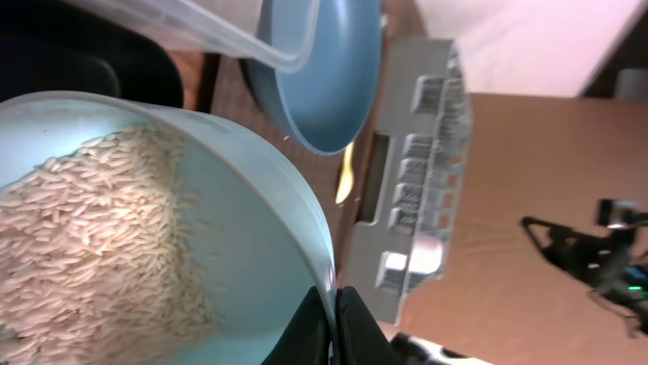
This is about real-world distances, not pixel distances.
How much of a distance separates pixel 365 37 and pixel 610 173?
902 mm

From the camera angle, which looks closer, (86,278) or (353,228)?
(86,278)

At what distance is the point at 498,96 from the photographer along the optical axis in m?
1.038

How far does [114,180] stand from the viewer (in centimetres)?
11.1

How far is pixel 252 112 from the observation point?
296mm

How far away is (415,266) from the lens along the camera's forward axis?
549mm

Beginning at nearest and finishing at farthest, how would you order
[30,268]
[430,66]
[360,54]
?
1. [30,268]
2. [360,54]
3. [430,66]

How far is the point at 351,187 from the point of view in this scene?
1.659 ft

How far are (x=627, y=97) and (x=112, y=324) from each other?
121.8 centimetres

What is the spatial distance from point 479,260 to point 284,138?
0.903 m

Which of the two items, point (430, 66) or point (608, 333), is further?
point (608, 333)

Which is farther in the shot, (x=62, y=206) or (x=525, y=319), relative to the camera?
(x=525, y=319)

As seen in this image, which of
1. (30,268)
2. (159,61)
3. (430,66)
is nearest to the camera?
(30,268)

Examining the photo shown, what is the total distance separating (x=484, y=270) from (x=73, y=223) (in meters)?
1.101

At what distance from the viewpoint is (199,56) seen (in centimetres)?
23.9

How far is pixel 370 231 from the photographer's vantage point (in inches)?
21.45

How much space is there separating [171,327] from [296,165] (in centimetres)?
25.9

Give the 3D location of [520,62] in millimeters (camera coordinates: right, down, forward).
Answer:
(493, -299, 832)

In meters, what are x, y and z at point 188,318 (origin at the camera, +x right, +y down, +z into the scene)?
(-0.050, 0.050, 0.124)

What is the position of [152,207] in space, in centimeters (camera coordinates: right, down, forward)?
(-6.0, 0.9, 11.8)

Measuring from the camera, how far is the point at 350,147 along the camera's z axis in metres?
0.477

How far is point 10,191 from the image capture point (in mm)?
99

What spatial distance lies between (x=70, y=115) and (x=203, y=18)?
0.074 meters
